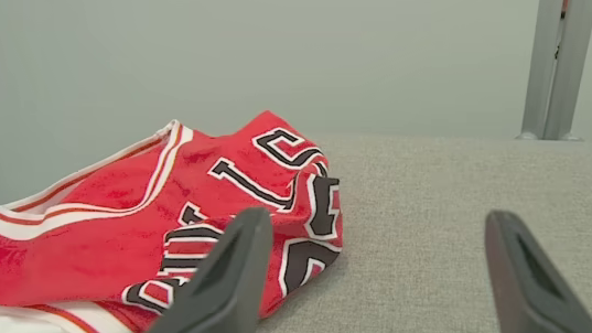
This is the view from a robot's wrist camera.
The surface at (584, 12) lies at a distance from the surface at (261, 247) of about 74.4 cm.
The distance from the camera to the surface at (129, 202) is 36.4 cm.
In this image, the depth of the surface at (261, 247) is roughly 9.6 cm.
